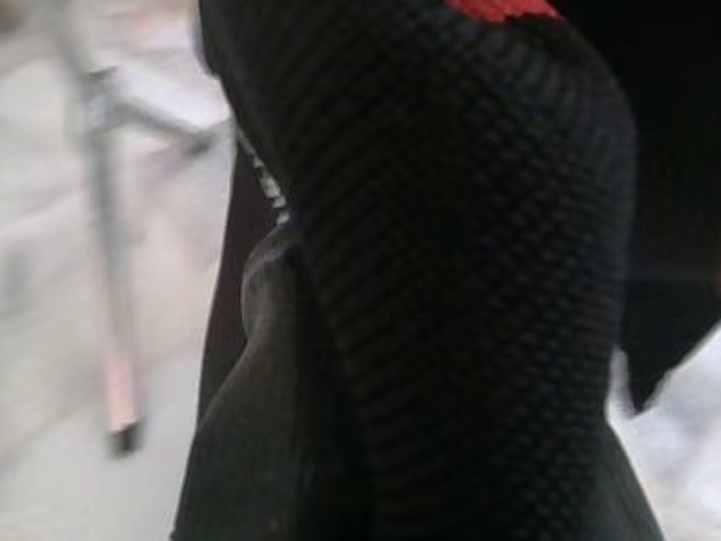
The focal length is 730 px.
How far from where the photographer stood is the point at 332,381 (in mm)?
65

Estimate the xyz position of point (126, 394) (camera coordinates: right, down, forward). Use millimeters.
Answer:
(-231, 122, 718)

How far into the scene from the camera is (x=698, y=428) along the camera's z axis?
0.800 m

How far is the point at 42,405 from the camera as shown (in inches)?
30.76

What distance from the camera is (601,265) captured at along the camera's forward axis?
0.061 meters

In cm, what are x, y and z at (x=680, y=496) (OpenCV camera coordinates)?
(31.8, 22.5, 75.7)

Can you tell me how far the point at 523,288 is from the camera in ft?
0.195

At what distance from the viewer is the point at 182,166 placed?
0.973 meters

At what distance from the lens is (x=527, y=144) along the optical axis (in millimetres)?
57

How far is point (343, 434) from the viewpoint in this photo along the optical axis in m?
0.065

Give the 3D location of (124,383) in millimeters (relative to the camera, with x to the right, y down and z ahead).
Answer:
(-232, 111, 713)

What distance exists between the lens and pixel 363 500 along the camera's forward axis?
0.214ft

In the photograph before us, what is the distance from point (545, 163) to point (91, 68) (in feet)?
2.046
